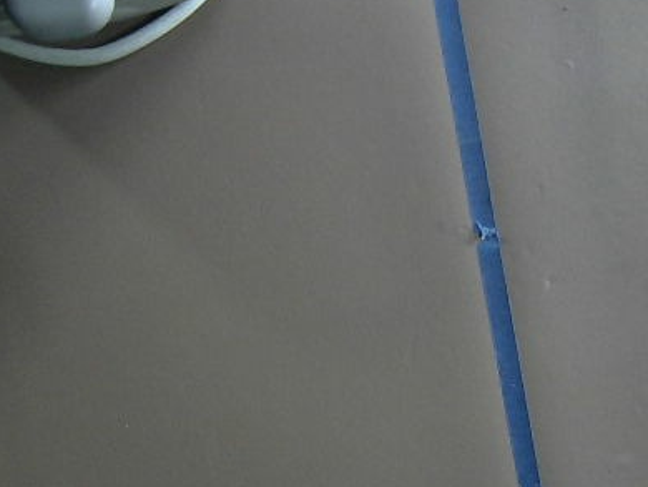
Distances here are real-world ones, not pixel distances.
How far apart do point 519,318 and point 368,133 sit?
0.337 ft

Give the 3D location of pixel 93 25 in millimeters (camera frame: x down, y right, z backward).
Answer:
(-54, -57, -202)

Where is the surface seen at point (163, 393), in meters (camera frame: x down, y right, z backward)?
(0.065, -0.070, -0.340)

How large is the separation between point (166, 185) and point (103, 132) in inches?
1.34

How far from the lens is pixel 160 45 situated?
33.3 centimetres

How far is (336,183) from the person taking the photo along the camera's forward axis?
0.331 meters

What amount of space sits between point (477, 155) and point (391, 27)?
0.064 m

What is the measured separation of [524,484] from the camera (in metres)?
0.333

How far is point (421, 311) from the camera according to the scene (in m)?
0.332

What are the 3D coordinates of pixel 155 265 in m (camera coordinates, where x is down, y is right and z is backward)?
(0.009, -0.072, -0.338)

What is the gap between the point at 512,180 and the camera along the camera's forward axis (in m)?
0.327

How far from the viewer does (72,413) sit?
0.343 meters

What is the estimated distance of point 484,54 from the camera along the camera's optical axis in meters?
0.325

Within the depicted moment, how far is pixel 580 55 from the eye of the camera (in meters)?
0.323

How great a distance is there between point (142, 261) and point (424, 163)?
12.8 cm

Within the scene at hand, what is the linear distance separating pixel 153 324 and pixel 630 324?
0.680 feet

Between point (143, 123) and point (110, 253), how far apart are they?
57 millimetres

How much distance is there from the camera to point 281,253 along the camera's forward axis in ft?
1.097
